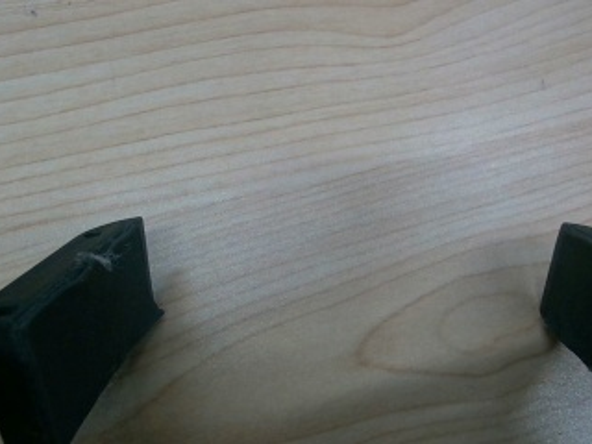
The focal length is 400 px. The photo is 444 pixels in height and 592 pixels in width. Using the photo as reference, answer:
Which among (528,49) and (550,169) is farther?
(528,49)

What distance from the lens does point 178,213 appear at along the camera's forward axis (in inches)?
4.27

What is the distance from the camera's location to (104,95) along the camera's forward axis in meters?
0.126

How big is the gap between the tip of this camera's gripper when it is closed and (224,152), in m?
0.044

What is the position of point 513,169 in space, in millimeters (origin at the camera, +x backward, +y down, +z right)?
(-110, -15, 61)

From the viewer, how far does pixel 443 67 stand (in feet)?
0.419

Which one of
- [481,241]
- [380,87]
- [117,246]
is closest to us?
[117,246]

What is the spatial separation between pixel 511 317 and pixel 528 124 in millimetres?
60

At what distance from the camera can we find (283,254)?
10.2 centimetres

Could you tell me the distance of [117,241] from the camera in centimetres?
7.6

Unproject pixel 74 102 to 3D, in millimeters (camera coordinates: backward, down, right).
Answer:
(-125, -37, -68)

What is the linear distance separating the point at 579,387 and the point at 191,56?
14.0 cm

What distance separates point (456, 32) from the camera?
13.4 cm

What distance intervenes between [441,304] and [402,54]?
0.272 ft

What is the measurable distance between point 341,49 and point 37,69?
9.9cm

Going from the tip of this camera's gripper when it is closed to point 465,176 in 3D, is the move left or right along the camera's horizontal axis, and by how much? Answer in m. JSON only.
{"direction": "right", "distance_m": 0.034}

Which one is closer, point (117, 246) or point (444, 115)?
point (117, 246)

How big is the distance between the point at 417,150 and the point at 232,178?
53mm

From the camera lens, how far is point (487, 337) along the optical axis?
90 mm

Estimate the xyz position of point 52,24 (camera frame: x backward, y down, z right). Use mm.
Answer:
(-140, -68, -84)

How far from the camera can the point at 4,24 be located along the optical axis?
14.1 cm

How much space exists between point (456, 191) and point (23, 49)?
5.74 inches

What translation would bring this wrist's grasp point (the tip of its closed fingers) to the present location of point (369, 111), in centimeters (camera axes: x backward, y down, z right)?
(-0.8, -4.1, 0.9)

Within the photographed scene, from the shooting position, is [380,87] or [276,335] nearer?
[276,335]

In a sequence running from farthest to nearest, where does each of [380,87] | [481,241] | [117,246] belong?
1. [380,87]
2. [481,241]
3. [117,246]

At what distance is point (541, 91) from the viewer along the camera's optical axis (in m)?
0.122

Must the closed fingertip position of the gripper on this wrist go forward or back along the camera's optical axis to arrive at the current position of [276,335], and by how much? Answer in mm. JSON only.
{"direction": "back", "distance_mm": 19}
